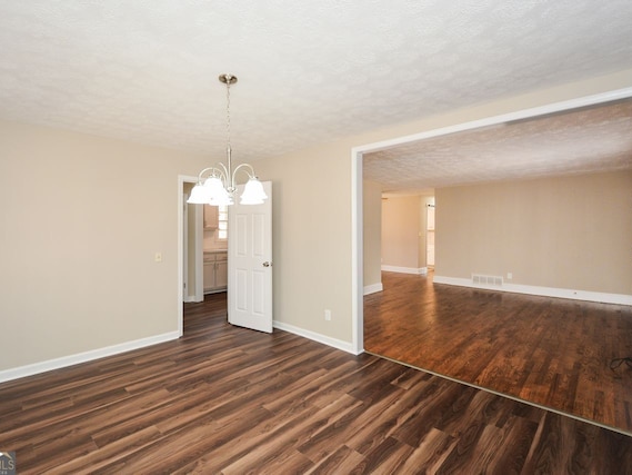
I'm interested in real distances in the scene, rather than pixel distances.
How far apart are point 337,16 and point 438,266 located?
26.2 ft

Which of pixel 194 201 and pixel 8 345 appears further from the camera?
pixel 8 345

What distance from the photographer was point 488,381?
3.16 meters

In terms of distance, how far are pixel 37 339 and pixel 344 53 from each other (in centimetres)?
402

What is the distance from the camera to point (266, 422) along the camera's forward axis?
2438 millimetres

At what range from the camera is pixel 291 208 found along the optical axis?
4569mm

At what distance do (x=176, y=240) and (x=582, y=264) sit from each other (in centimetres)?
784

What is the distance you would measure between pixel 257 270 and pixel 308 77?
2966 mm

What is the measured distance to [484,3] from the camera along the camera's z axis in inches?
63.6

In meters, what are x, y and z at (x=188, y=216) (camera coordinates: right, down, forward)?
(-2.67, -0.44, 6.44)

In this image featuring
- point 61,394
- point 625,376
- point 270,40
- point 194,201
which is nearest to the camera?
point 270,40

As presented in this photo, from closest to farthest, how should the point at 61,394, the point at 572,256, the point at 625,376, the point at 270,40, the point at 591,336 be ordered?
1. the point at 270,40
2. the point at 61,394
3. the point at 625,376
4. the point at 591,336
5. the point at 572,256

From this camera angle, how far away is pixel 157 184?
407 centimetres

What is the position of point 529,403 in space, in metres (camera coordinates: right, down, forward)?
(1.80, 1.40, 2.77)

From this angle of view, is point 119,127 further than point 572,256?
No

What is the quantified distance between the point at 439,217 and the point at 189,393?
7.62 metres

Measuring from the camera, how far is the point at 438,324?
500cm

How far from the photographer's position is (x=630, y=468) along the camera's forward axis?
204cm

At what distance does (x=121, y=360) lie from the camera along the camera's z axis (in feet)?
11.5

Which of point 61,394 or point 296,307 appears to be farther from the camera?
point 296,307

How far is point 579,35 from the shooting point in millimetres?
1892

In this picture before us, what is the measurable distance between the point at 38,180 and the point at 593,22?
185 inches

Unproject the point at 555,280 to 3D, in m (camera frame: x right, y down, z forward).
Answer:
(5.14, 0.93, 7.06)
